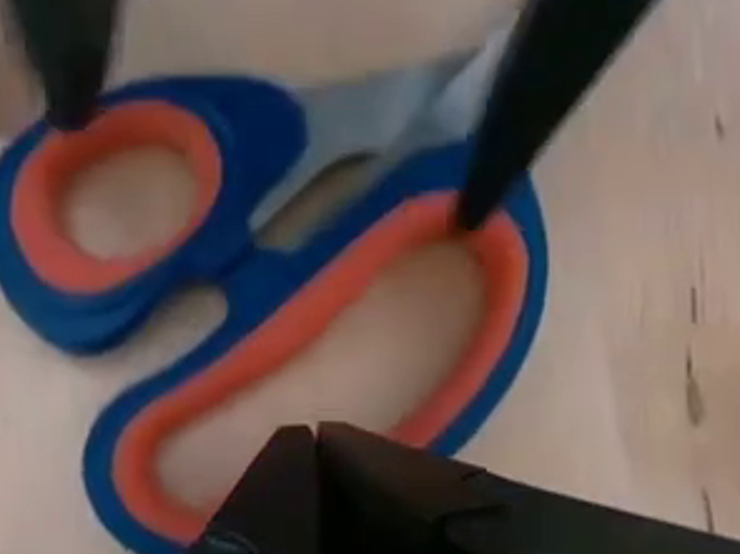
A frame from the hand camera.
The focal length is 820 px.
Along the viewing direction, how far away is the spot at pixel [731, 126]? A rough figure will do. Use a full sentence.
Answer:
The distance from the camera to the spot at pixel [731, 126] is 141 mm.
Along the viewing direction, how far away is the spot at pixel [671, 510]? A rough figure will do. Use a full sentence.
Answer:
The camera sees the spot at pixel [671, 510] at a depth of 118 mm.
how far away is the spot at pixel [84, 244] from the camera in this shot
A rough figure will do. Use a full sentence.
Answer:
The spot at pixel [84, 244] has a depth from the camera of 115 mm.
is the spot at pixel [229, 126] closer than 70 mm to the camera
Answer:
no
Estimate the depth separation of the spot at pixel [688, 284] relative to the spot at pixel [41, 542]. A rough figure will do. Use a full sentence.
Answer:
The front-to-back separation from the spot at pixel [41, 542] back to the spot at pixel [688, 284] is 31 mm.
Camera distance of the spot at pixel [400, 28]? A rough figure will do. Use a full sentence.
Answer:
The spot at pixel [400, 28] lies at roughly 138 mm from the camera.
